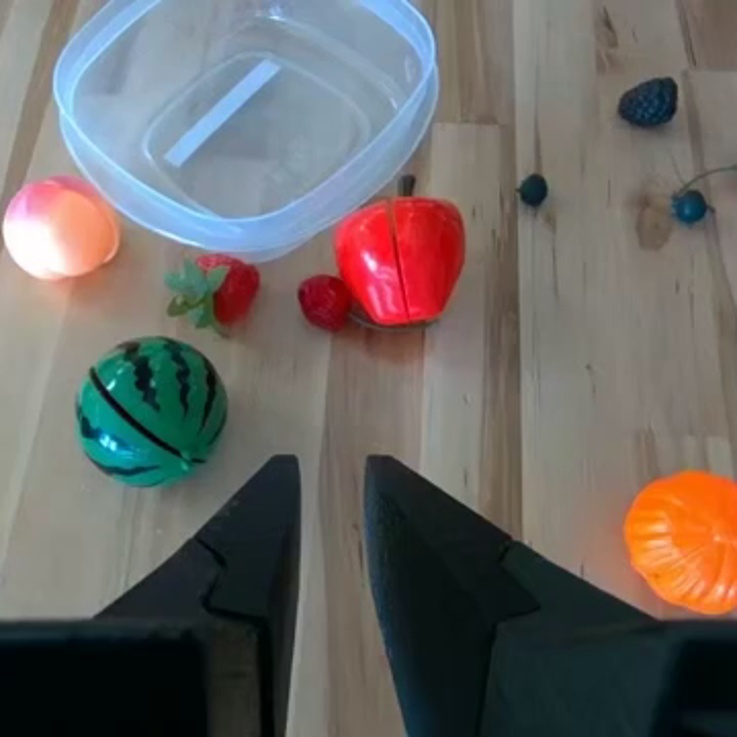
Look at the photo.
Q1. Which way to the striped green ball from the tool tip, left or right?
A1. left

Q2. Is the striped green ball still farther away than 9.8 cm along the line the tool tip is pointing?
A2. yes

